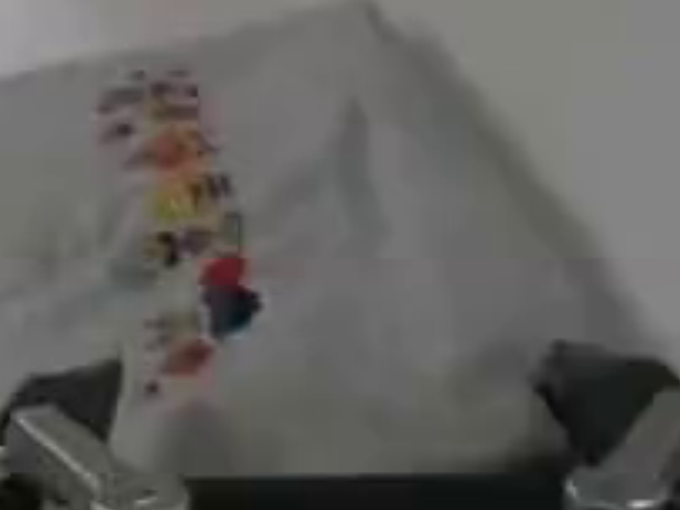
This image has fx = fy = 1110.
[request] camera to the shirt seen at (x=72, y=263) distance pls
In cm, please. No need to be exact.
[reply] About 29 cm
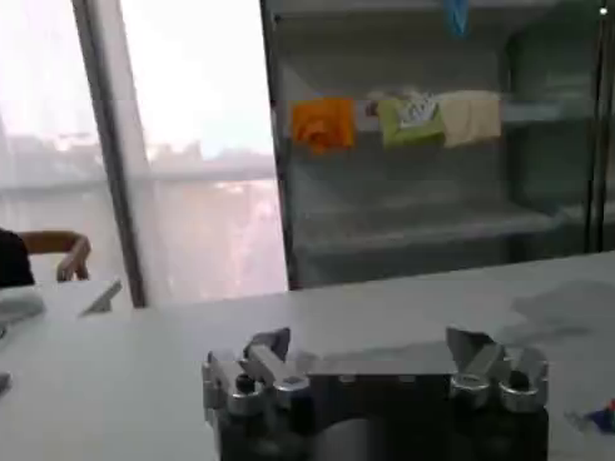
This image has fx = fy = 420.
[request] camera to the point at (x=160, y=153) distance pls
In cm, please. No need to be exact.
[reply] About 181 cm
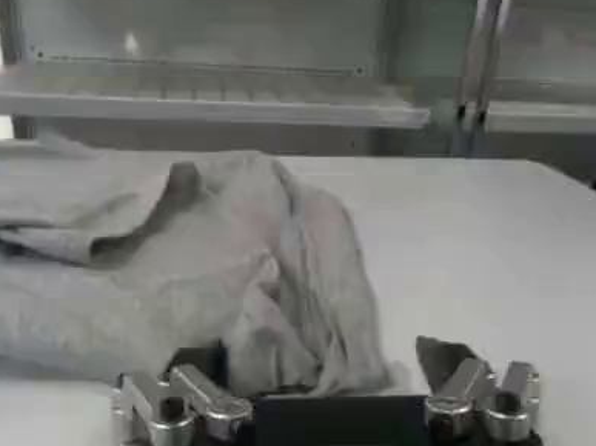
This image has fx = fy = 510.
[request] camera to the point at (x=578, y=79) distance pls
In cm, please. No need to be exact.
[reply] About 148 cm
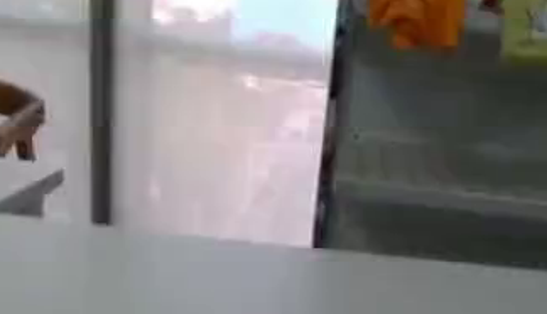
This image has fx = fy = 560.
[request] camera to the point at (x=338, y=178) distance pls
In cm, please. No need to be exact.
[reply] About 114 cm
